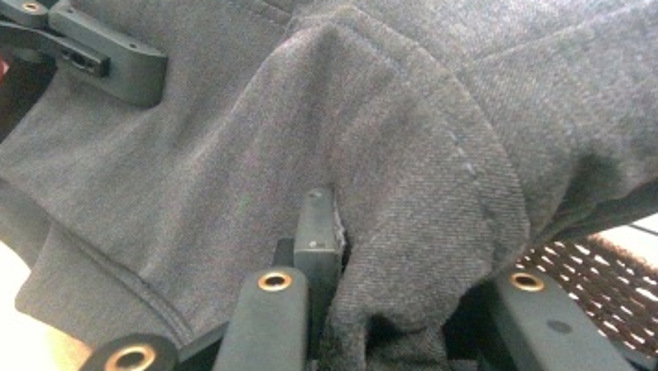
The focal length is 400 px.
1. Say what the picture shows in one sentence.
The picture shows a close-up of a grey stitched garment with black gripper fingers against it and a brown woven item at the right.
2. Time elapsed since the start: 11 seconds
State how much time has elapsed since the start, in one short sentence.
11 seconds have elapsed since the start.
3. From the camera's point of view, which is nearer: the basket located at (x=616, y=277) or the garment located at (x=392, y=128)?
the garment
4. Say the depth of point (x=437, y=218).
2.5 inches
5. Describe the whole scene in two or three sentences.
A dark grey fabric garment with visible stitched seams fills most of the view, and black gripper parts with brass-coloured rings are at the bottom edge. Another black mechanical part is at the upper left, and a brown woven surface shows at the lower right. Bright, pale areas are visible at the lower left and far right.
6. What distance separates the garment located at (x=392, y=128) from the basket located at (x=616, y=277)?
9.9 inches
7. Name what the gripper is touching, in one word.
Fabric
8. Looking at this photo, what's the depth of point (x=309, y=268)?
2.9 inches
